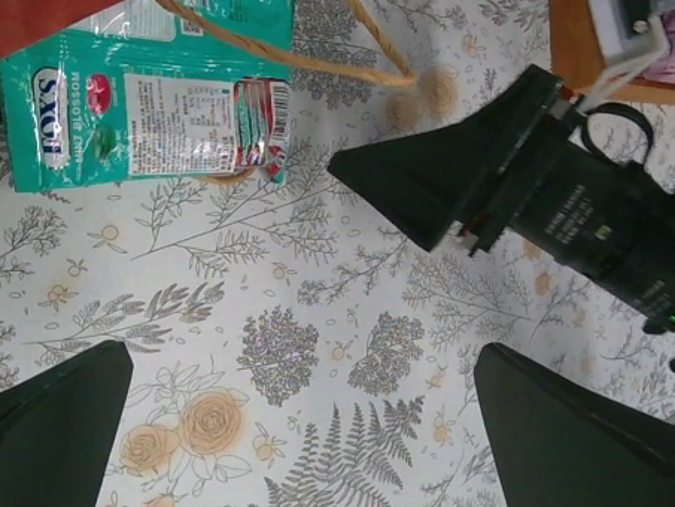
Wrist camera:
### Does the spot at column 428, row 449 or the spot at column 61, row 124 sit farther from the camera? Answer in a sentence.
When the spot at column 428, row 449 and the spot at column 61, row 124 are compared by camera distance, the farther is the spot at column 428, row 449.

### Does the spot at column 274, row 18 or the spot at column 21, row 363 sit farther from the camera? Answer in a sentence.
When the spot at column 274, row 18 and the spot at column 21, row 363 are compared by camera distance, the farther is the spot at column 274, row 18.

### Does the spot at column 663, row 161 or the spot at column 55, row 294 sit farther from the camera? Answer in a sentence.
When the spot at column 663, row 161 and the spot at column 55, row 294 are compared by camera distance, the farther is the spot at column 663, row 161.

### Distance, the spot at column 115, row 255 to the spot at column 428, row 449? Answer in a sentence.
The distance of the spot at column 115, row 255 from the spot at column 428, row 449 is about 27.8 cm.

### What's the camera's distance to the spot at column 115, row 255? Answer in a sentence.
The camera is separated from the spot at column 115, row 255 by 31.1 cm.

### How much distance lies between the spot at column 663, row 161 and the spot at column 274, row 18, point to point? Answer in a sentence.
From the spot at column 663, row 161 to the spot at column 274, row 18 it is 49.5 cm.

